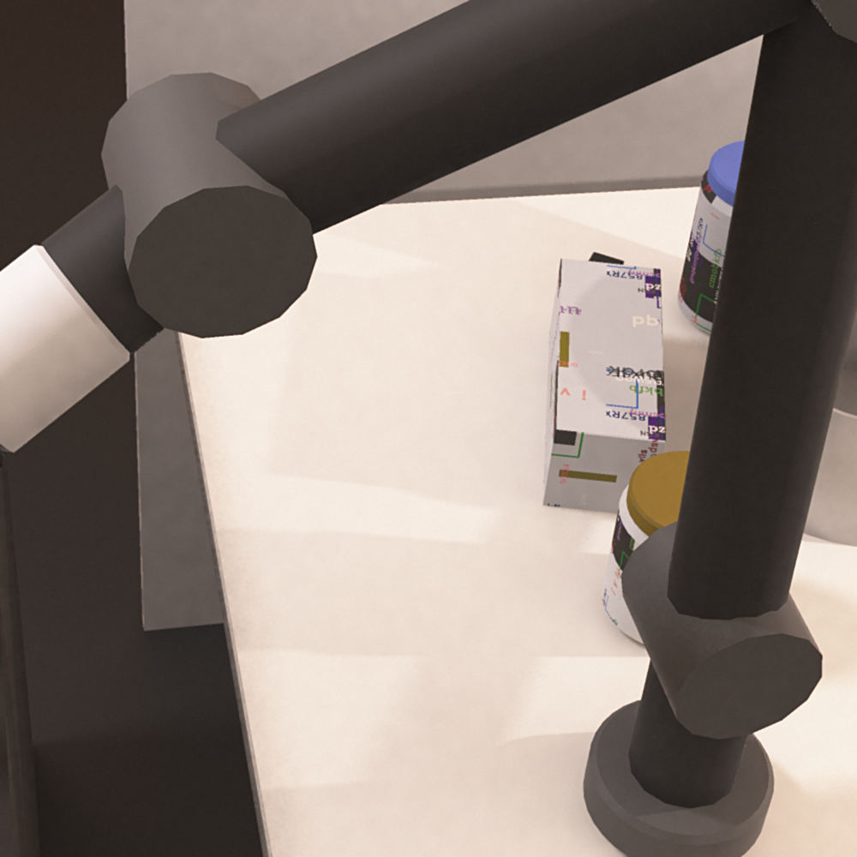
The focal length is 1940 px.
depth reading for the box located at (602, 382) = 135 cm
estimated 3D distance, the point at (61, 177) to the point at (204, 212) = 198 cm
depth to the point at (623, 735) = 117 cm
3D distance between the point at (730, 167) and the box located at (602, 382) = 22 cm
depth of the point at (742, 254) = 88 cm
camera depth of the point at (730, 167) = 145 cm
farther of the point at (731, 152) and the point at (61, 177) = The point at (61, 177)
